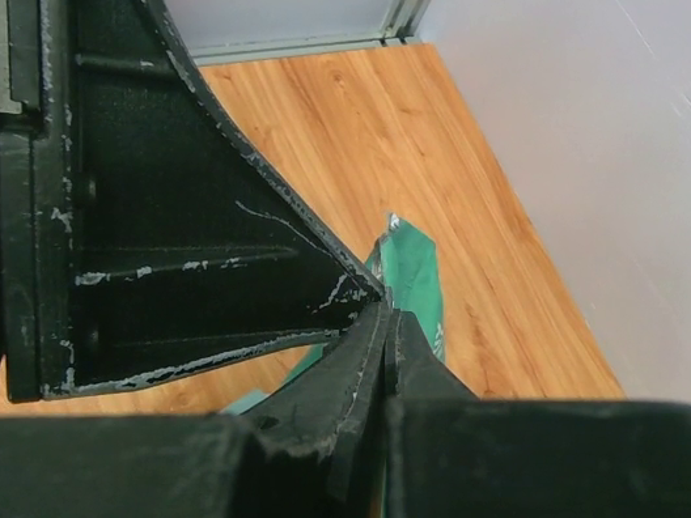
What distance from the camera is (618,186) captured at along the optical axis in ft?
1.689

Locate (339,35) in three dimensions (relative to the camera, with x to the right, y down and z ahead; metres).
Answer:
(-0.006, -0.285, 0.718)

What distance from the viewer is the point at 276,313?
136 mm

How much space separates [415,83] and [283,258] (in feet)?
1.949

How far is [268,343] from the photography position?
0.136 m

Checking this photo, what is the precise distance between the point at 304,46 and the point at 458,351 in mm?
411

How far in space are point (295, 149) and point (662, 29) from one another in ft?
1.179

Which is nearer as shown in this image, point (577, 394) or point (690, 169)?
point (690, 169)

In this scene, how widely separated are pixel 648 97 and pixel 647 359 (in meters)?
0.258

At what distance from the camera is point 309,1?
658 mm

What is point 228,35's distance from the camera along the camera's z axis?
65.4 centimetres

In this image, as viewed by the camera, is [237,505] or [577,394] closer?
[237,505]

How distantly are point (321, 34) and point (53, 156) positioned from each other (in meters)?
0.663

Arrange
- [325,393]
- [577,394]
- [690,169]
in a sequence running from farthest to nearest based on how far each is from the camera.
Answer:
[577,394] → [690,169] → [325,393]

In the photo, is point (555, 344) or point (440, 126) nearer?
point (555, 344)

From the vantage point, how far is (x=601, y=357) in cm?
58.5

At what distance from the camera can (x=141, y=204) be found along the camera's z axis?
115 mm

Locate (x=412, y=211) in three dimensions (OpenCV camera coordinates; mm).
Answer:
(74, -51, 598)

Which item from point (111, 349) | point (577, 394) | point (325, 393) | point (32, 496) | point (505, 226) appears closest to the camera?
point (32, 496)

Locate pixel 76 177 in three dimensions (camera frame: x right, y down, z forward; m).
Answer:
(-0.047, -0.015, 0.105)

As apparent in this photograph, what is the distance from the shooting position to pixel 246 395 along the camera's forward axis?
0.479m

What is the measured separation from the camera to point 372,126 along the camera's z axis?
0.631 metres
